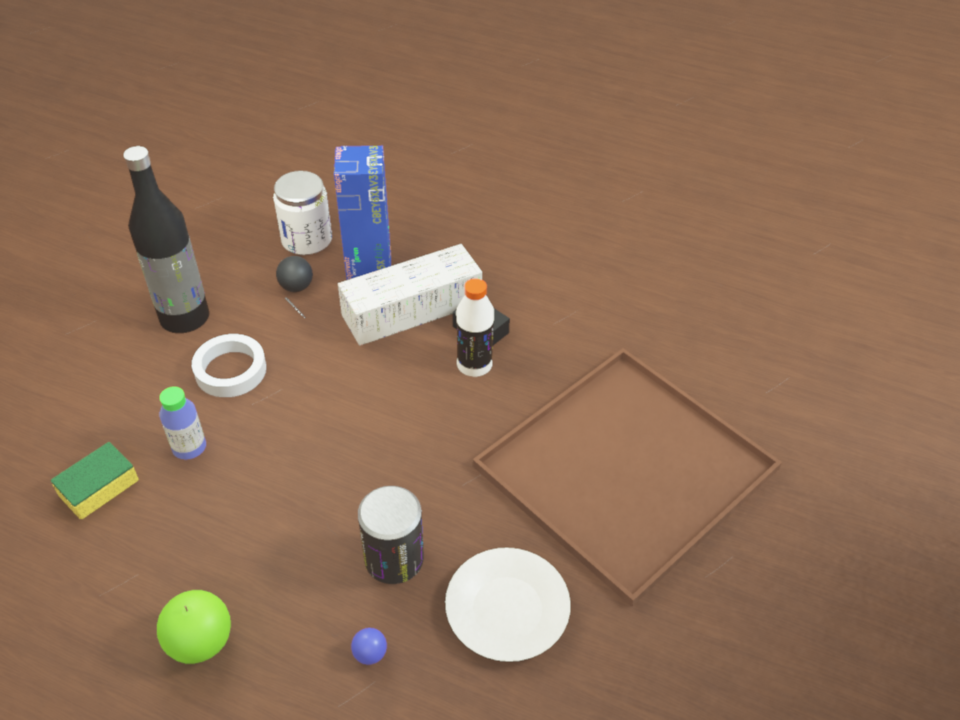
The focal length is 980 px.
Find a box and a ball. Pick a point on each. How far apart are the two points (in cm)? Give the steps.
Box: pixel (406, 294), depth ≈ 144.1 cm
Ball: pixel (294, 274), depth ≈ 149.8 cm
Difference in the image plane ≈ 18.0 cm
Depth difference = 149.8 - 144.1 = 5.7 cm
Straight-line distance = √(difference in the image plane² + depth difference²) = √(18.0² + 5.7²) = 18.9 cm
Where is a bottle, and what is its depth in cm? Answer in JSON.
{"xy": [474, 330], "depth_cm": 135.4}
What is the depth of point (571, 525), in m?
1.25
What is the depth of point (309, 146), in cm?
180.1
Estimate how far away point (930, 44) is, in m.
2.07
